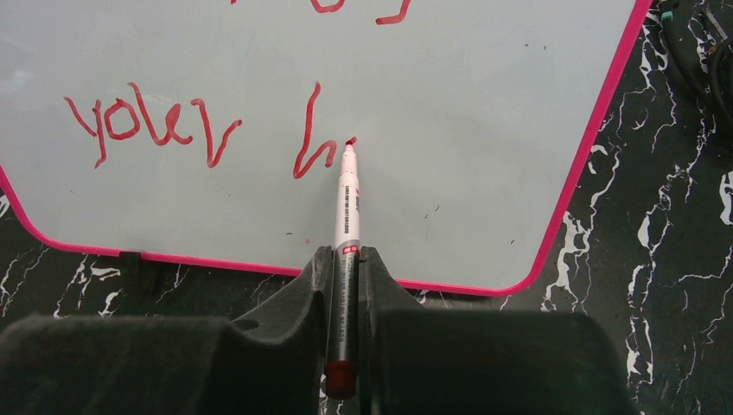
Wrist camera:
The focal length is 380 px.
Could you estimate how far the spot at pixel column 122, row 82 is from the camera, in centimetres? Roughly 20 cm.
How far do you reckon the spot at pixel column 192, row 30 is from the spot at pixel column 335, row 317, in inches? approx 6 in
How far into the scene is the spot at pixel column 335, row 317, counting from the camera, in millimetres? Its depth is about 104 mm.
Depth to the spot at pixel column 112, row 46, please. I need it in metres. Somewhere near 0.19 m.
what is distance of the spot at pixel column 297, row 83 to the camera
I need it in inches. Maybe 7 in.
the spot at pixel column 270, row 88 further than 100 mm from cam yes
